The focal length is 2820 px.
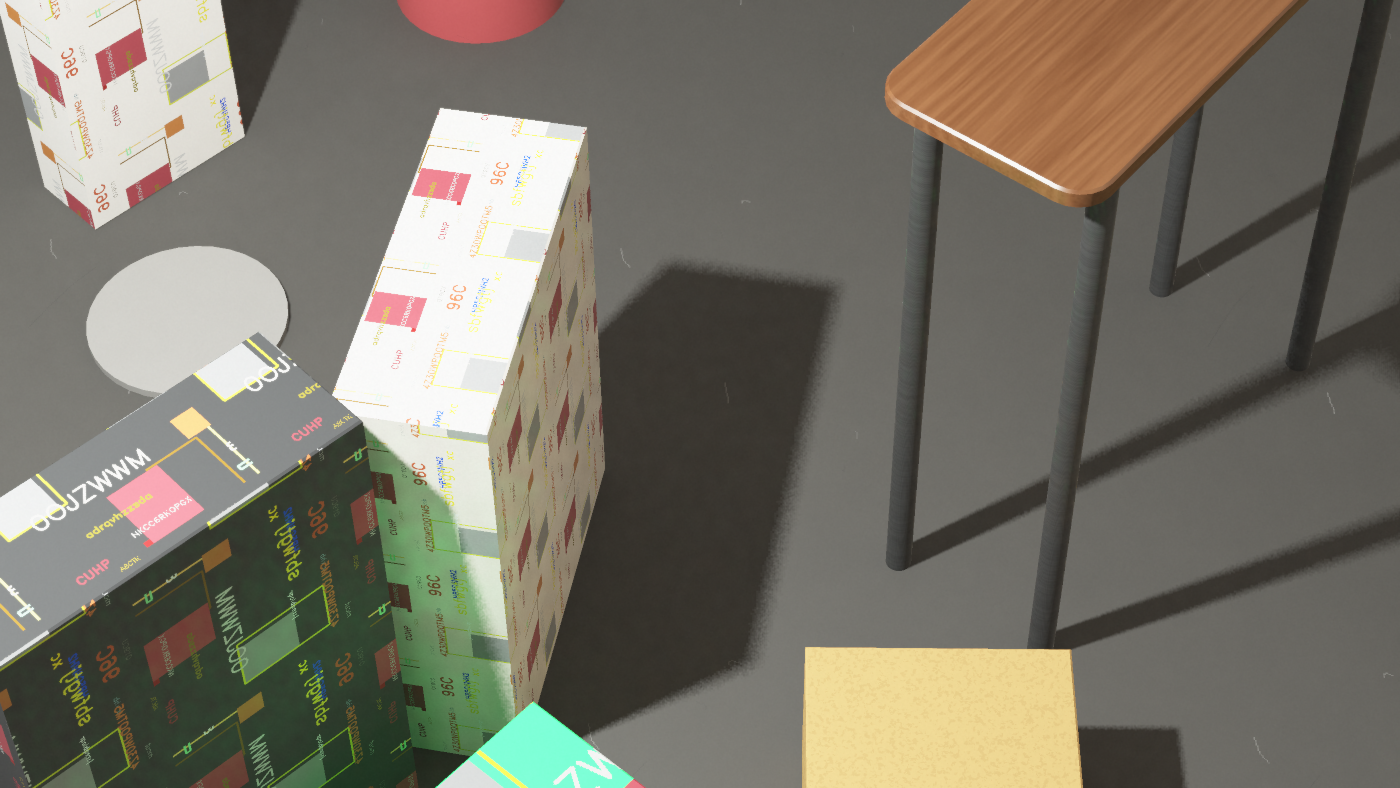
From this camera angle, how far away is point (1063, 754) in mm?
1040

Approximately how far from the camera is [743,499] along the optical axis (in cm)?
121.7

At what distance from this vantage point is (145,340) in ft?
4.186

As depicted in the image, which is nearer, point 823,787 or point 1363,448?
point 823,787

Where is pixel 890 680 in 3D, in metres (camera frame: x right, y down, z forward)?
(0.072, 0.108, 1.063)

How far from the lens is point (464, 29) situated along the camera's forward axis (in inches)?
55.34

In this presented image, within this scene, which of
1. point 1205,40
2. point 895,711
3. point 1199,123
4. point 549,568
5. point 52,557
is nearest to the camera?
point 52,557

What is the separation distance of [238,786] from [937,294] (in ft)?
1.411

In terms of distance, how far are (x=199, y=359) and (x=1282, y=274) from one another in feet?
1.629

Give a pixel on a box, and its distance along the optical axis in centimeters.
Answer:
(482, 416), 97.9 centimeters

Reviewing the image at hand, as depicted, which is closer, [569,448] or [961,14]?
[961,14]

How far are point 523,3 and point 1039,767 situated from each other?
537 millimetres

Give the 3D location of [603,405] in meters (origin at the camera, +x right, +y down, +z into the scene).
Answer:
(-0.043, 0.005, 1.253)

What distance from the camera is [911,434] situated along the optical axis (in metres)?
1.124

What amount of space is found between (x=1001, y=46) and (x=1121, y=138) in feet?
0.196

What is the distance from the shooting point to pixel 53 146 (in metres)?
1.307

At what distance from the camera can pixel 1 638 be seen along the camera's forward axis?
0.893 meters

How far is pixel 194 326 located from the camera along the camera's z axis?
4.204ft
